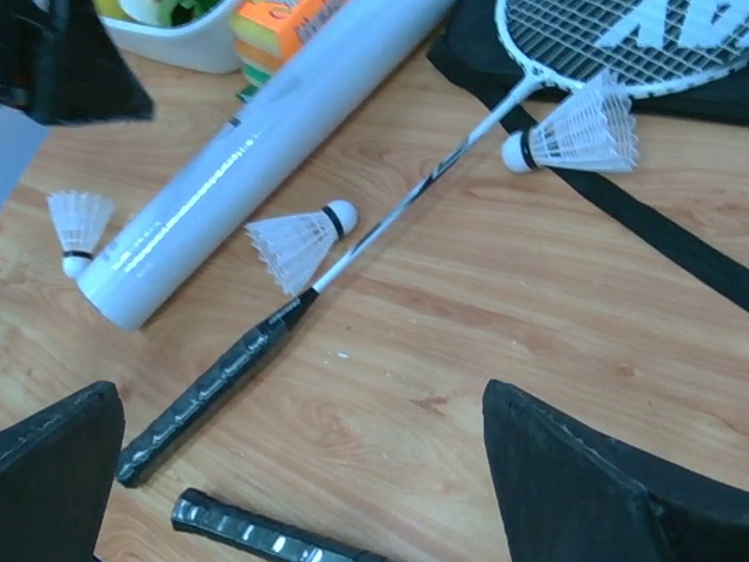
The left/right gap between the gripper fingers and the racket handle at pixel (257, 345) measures 2.7 cm to the left.
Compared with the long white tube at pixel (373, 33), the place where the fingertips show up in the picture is lower.
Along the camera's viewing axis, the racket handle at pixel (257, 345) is 43.5 cm out.
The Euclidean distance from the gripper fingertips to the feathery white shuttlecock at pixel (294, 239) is 29.4 cm.
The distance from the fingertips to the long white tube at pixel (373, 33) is 41.0 cm.
